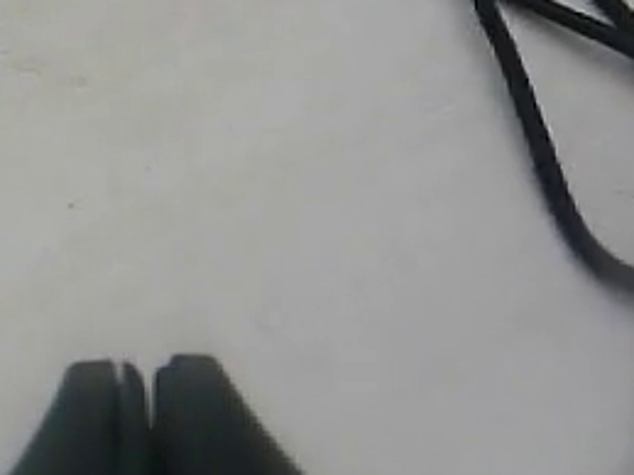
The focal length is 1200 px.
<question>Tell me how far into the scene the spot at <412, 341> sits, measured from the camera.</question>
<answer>13.7 inches</answer>
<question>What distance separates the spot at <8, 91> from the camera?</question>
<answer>15.4 inches</answer>
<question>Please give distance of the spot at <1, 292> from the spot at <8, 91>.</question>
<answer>2.9 inches</answer>
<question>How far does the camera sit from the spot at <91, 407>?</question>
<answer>4.0 inches</answer>
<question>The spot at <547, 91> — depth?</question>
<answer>15.3 inches</answer>
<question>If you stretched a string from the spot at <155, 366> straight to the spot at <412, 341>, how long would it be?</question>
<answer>2.9 inches</answer>
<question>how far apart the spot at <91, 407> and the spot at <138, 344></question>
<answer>9.8 inches</answer>
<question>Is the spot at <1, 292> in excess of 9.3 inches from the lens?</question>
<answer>yes</answer>
